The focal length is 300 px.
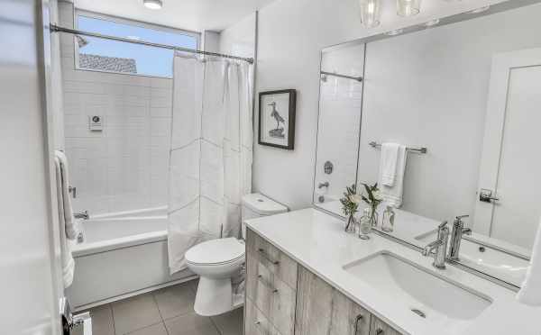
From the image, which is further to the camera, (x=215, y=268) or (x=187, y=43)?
(x=187, y=43)

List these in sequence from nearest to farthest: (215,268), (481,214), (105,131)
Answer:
1. (481,214)
2. (215,268)
3. (105,131)

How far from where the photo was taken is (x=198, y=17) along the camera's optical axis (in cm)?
293

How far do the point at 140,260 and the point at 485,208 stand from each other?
239 centimetres

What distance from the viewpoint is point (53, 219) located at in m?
0.66

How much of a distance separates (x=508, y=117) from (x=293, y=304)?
47.1 inches

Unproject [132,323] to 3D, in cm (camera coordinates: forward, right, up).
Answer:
(219, -99, -113)

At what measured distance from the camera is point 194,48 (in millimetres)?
3508

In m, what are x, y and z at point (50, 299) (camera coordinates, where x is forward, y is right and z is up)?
(0.56, -0.40, -0.24)

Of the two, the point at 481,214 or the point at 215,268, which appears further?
the point at 215,268

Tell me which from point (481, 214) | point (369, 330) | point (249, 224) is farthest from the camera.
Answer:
point (249, 224)

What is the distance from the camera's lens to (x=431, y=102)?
1.43 m

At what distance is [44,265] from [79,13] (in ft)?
10.6

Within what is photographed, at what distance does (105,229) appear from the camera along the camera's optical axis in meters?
3.12

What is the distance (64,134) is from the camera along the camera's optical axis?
2893 mm

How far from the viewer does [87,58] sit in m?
2.98

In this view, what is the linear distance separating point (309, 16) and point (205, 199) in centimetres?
166

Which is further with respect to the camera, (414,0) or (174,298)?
(174,298)

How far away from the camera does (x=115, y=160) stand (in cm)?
317

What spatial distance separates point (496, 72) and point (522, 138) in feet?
0.91

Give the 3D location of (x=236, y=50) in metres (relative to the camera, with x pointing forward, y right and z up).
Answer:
(3.06, -0.34, 1.18)

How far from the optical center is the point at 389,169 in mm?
1623

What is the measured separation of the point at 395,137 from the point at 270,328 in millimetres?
1205
